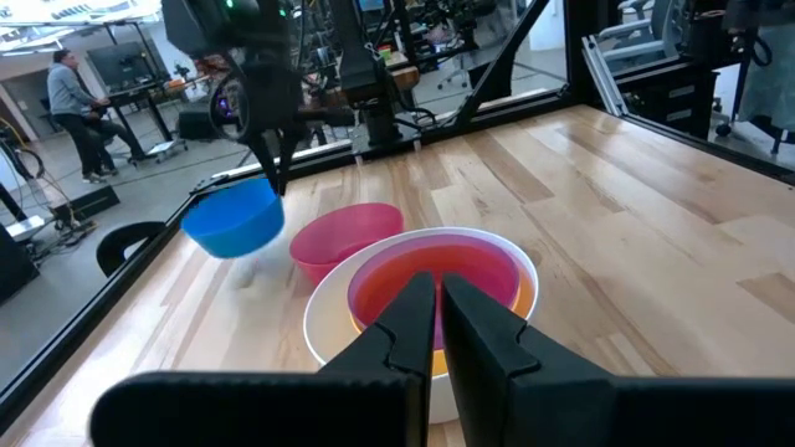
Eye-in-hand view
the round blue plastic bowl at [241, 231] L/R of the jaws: left
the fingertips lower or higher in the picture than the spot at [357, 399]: higher
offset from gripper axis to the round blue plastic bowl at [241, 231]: 18.7 centimetres to the left, 10.0 centimetres down
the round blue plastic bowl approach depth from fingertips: 31.8 centimetres
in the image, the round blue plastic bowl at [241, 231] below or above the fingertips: above
